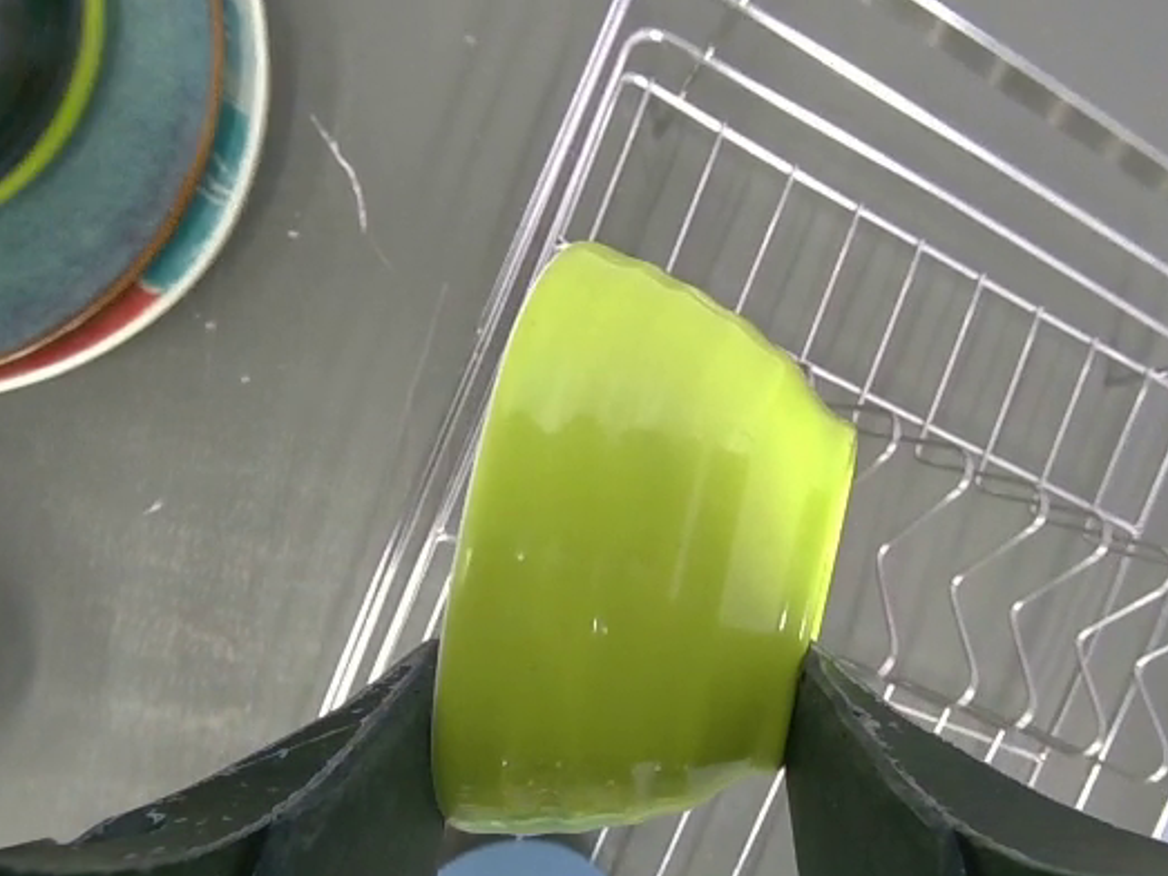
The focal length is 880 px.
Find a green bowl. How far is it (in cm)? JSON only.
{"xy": [644, 555], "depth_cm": 12.0}
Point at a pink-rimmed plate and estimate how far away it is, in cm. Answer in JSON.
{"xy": [115, 325], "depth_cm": 26.5}
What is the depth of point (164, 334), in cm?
29.5
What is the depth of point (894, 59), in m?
0.347
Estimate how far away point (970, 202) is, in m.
0.361
